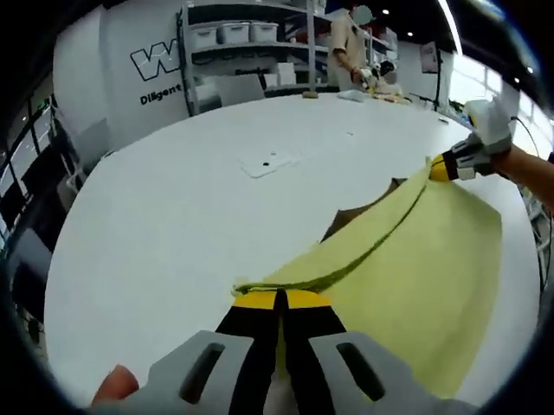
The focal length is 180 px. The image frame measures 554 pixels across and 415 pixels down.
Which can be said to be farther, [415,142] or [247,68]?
[247,68]

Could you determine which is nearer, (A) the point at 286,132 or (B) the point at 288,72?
(A) the point at 286,132

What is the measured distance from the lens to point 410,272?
0.120 m

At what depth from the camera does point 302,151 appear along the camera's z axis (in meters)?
0.302

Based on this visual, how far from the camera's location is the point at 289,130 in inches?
15.45

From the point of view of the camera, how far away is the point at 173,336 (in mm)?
97

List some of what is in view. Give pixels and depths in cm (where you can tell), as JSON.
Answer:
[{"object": "large white table", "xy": [173, 199], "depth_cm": 22.3}, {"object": "brown template", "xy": [343, 220], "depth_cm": 17.6}, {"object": "person", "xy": [346, 47]}, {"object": "yellow garment", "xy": [407, 259], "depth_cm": 13.0}, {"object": "small white plate", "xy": [267, 162], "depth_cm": 28.0}]

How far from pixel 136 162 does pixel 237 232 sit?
39.9 cm

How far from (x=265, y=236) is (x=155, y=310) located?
0.127 meters

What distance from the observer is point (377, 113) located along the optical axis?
22.54 inches

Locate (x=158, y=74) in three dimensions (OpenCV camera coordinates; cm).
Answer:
(-142.3, -154.4, 134.7)

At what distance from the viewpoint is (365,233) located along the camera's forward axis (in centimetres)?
15.0

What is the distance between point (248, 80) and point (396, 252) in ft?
5.969

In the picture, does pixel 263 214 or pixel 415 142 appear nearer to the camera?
pixel 263 214

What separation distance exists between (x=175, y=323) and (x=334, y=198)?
0.206 meters

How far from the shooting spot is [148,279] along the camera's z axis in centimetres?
13.3

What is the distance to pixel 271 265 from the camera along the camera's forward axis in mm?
149

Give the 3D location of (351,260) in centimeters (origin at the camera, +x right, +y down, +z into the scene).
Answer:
(5.5, 4.2, 13.2)
